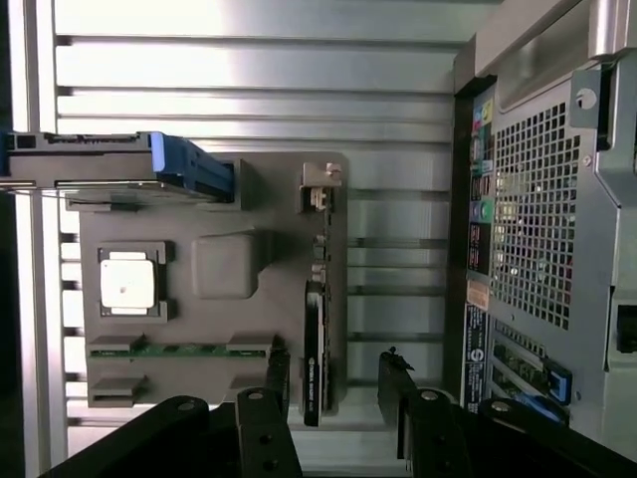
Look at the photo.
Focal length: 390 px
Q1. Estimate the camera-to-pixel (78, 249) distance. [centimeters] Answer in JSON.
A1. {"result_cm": 32.4}

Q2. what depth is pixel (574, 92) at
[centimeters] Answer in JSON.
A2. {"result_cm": 16.6}

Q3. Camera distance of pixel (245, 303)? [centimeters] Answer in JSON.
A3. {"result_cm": 32.2}

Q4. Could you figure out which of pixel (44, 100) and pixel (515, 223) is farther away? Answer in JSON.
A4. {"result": "pixel (44, 100)"}

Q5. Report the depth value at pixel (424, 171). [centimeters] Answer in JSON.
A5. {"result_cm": 31.9}

